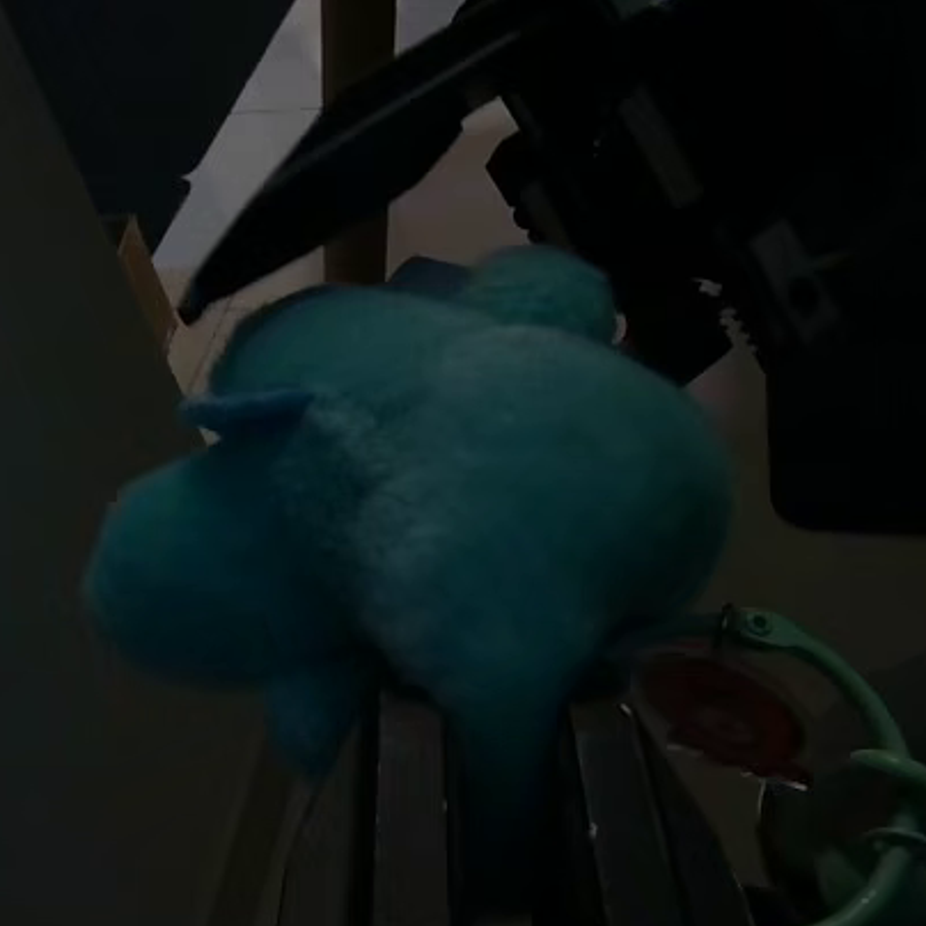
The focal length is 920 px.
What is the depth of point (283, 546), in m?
0.103
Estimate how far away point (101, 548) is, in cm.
11.6
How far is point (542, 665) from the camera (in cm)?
8.6
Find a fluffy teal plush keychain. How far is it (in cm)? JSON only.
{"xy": [448, 493], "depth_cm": 9.0}
